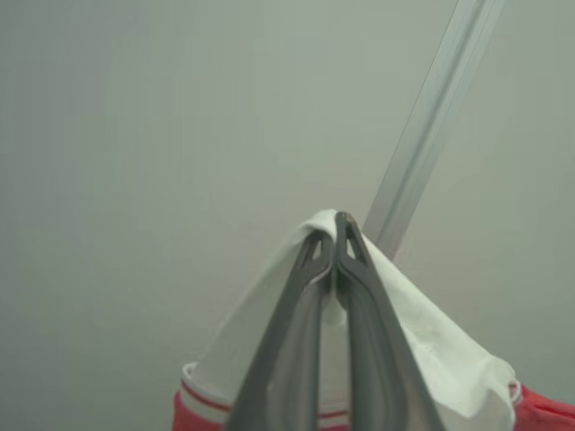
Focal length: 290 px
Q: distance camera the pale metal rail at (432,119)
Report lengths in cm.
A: The camera is 35.1 cm from the pale metal rail at (432,119).
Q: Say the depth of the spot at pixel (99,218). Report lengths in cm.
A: I'd estimate 36.9 cm.
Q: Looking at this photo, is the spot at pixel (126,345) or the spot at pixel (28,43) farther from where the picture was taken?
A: It would be the spot at pixel (126,345).
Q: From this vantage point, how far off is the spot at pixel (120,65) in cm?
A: I'd say 34.0 cm.
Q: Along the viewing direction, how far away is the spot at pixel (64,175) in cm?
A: Depth: 35.6 cm.
